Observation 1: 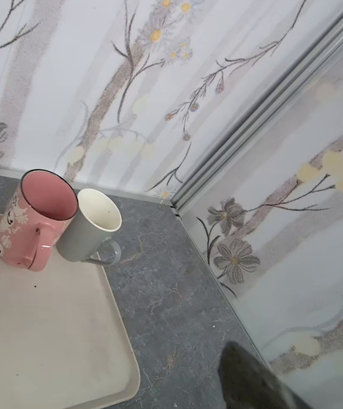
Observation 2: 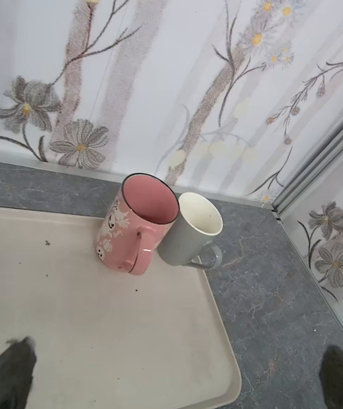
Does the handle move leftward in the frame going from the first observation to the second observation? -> No.
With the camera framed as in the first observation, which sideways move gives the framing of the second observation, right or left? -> Left.
